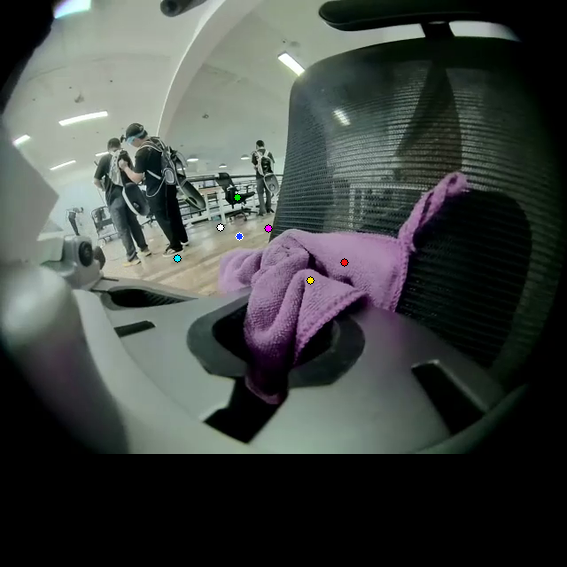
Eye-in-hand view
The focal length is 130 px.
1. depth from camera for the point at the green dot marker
Roughly 2.87 meters.
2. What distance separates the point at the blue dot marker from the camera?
2.05 meters, roughly.
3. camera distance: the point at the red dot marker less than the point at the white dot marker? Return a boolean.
true
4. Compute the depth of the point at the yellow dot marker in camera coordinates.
That's 0.06 meters.
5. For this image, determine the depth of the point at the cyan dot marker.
Maybe 1.44 meters.
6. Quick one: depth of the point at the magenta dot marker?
About 2.30 meters.
